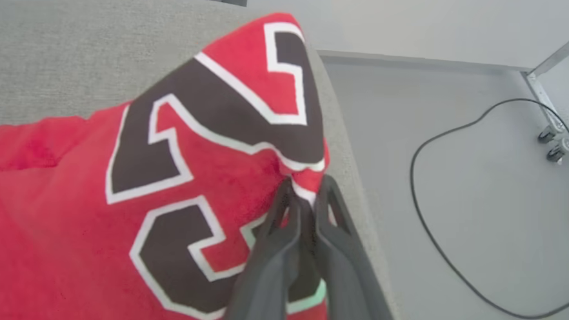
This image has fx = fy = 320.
I'd like to know the distance between the spot at [46, 73] and the spot at [152, 39].
(A) 9.1 cm
(B) 1.1 cm
(C) 4.6 cm
(D) 2.3 cm
A
Find the distance between the spot at [76, 10] and the spot at [34, 13].
(A) 3.4 cm
(B) 1.8 cm
A
Of the two, the spot at [76, 10] and the spot at [46, 73], which is closest to the camera?
(A) the spot at [76, 10]
(B) the spot at [46, 73]
B
How far back from the lens is the spot at [120, 35]?
(A) 29.3 cm
(B) 42.0 cm
(C) 14.3 cm
(D) 20.4 cm
A
quick q: the spot at [34, 13] under 39 cm from the cam?
(A) No
(B) Yes
B
what is distance of the spot at [33, 90] to the camera
(A) 254.7 cm
(B) 53.7 cm
(C) 117.0 cm
(D) 24.7 cm
D
Compare the depth of the spot at [54, 77] and the spot at [152, 39]. Which is farther?
(A) the spot at [152, 39]
(B) the spot at [54, 77]
A
Q: distance between the spot at [120, 35] and the spot at [54, 77]?
(A) 3.2 cm
(B) 14.9 cm
(C) 6.9 cm
(D) 32.3 cm
C
